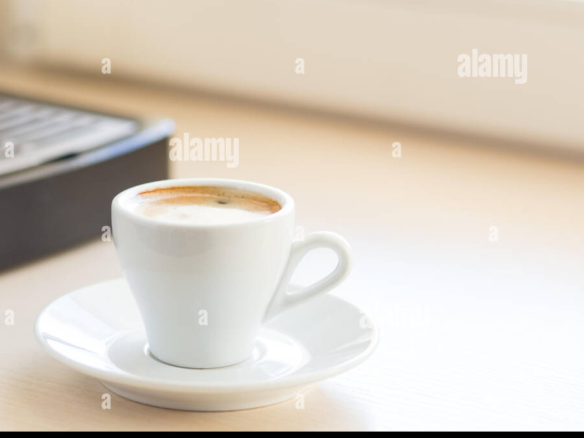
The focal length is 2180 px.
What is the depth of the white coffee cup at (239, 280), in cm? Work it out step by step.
Edges: (116, 254), (350, 254)
Actual size: about 8.5 cm
Size in pixels = 350 - 116 = 234 px
Depth = focal length * actual size / size in pixels = 2180 * 8.5 / 234 = 79.2 cm
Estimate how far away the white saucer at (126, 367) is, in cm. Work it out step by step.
Edges: (35, 331), (371, 354)
Actual size: about 12.4 cm
Size in pixels = sqrt((371 - 35)^2 + (354 - 331)^2) = 337 px
Depth = focal length * actual size / size in pixels = 2180 * 12.4 / 337 = 80.2 cm
